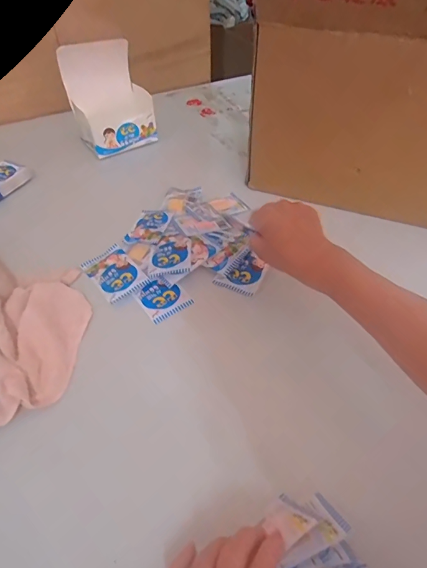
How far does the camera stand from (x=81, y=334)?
48.1 centimetres

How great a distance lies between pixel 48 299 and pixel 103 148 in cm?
38.1

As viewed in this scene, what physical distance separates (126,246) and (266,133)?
292 mm

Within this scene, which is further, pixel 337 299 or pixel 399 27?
pixel 399 27

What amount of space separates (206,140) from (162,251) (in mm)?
388

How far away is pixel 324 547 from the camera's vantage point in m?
0.290

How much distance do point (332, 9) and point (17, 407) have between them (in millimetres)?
576

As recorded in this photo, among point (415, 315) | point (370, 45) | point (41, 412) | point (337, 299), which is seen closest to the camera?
point (415, 315)

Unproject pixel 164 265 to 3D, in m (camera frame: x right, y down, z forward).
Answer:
(-0.072, -0.028, 0.544)

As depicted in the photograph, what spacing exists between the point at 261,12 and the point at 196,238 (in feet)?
1.003

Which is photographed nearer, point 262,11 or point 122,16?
point 262,11

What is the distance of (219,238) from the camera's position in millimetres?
575

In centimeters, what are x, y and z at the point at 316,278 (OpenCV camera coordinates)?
(10.4, -0.6, 37.9)

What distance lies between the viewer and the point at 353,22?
45.4cm

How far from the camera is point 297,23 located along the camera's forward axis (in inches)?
18.79

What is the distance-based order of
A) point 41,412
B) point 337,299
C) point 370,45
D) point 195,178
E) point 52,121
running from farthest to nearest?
point 52,121, point 195,178, point 370,45, point 41,412, point 337,299

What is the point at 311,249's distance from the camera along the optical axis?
15.05 inches

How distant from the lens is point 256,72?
1.819 ft

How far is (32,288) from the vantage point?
1.661ft

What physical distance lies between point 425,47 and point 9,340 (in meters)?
0.604

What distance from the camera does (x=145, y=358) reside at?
471mm

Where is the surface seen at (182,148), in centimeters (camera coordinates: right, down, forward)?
(-6.8, -29.6, 81.6)

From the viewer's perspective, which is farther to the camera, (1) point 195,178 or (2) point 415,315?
(1) point 195,178
